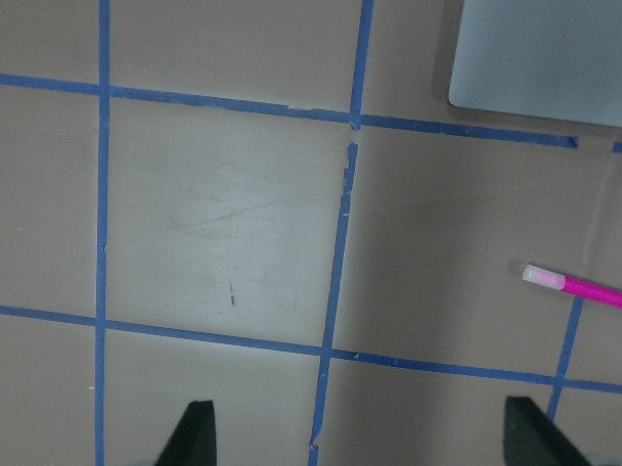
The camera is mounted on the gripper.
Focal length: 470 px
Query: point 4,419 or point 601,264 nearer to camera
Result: Point 601,264
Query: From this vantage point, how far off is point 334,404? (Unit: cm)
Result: 50.7 centimeters
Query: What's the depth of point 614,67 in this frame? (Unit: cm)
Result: 40.5 centimeters
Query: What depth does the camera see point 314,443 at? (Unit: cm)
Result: 52.0 centimeters
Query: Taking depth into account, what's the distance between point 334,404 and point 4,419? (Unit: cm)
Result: 38.0 centimeters
